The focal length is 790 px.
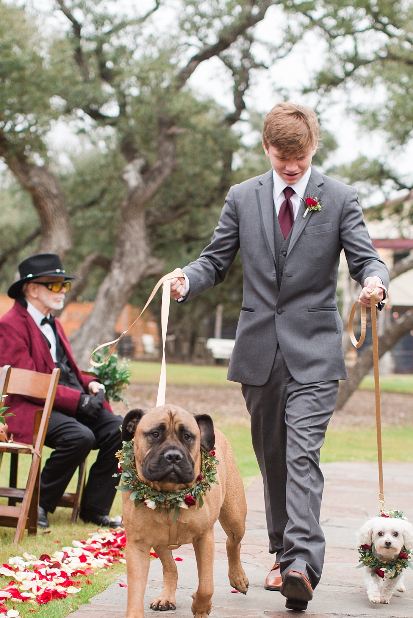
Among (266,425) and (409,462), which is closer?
(266,425)

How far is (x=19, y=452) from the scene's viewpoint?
573 centimetres

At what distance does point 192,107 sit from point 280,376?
1369cm

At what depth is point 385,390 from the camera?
25399 millimetres

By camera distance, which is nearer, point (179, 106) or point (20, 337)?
point (20, 337)

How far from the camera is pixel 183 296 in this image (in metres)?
3.99

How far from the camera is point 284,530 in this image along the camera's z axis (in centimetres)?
400

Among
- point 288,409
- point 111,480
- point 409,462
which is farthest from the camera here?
point 409,462

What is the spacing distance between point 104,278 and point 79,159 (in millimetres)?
4113

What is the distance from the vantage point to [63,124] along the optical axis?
17127mm

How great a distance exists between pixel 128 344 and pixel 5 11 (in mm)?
21750

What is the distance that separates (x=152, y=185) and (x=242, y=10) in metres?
4.05

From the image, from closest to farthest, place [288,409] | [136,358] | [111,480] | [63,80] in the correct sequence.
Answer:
[288,409] < [111,480] < [63,80] < [136,358]

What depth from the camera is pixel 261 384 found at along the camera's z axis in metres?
4.08

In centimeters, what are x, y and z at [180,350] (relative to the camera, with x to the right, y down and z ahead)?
(-116, 191, 3615)

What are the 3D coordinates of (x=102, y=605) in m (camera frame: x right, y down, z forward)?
(-0.52, 1.47, 3.91)

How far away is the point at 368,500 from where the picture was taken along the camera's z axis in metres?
7.33

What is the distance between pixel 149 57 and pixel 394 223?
722cm

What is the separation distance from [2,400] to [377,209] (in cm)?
1475

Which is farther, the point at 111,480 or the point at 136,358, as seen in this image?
the point at 136,358

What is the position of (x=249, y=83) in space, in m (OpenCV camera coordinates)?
(0.98, -5.09, 18.16)

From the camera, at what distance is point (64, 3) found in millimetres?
16541

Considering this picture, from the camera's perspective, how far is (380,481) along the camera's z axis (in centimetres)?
426
